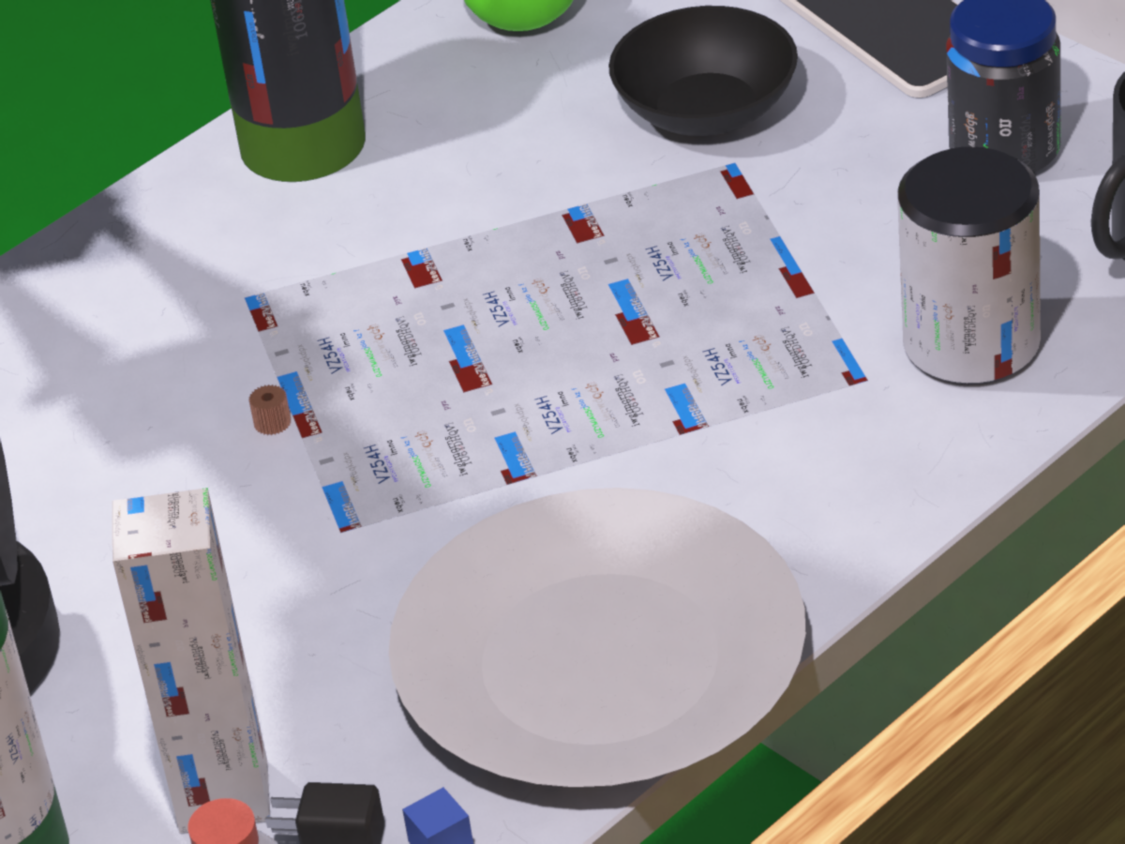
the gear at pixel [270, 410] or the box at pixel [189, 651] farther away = gear
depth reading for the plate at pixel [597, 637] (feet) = 5.8
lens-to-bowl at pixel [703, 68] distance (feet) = 7.0
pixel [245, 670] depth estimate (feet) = 5.5
